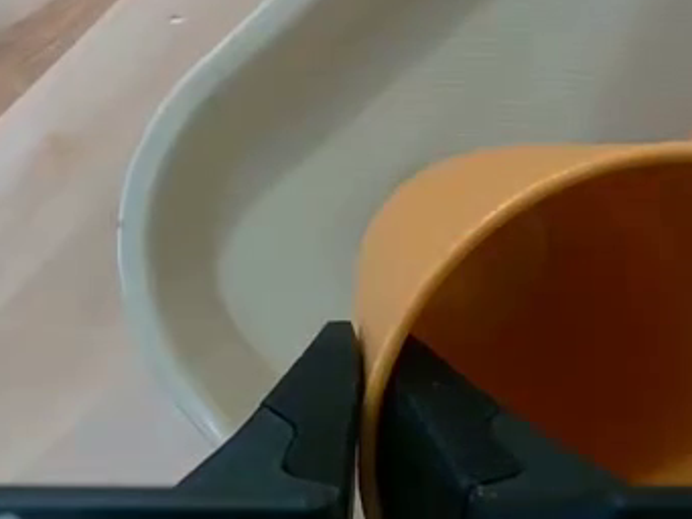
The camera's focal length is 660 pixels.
- Who's closer to the camera, point (467, 430) or point (72, 264)?
1) point (72, 264)
2) point (467, 430)
- 2) point (467, 430)
- How far back from the lens is point (555, 7)?
1) 0.387 metres
2) 0.815 metres
3) 1.713 metres
4) 0.184 metres
- 4) 0.184 metres
- Guess how far point (279, 469) is from the lens.
1) 0.061 metres
2) 0.095 metres
3) 0.150 metres
- 1) 0.061 metres
